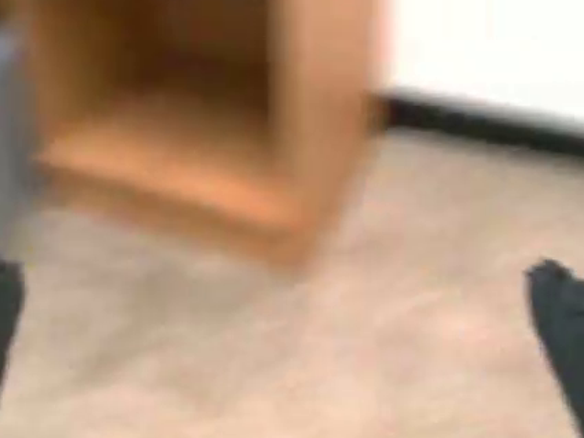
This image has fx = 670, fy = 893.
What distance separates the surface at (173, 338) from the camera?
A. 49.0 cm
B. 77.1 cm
B.
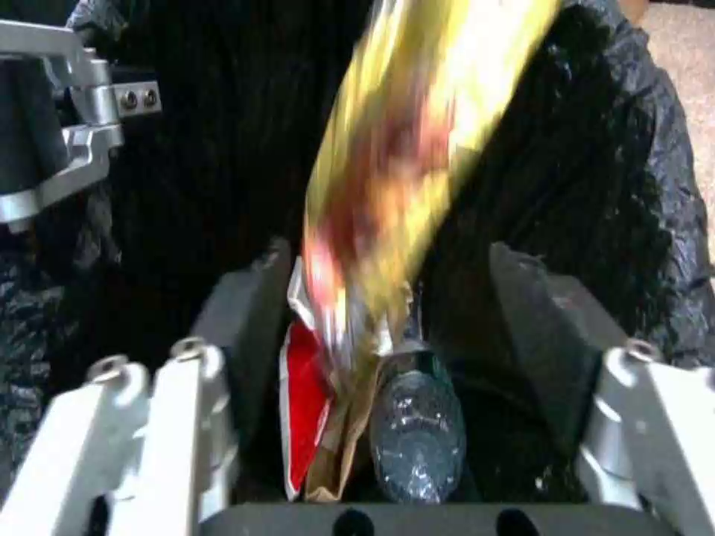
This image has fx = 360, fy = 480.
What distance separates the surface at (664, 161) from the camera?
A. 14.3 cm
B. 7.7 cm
A.
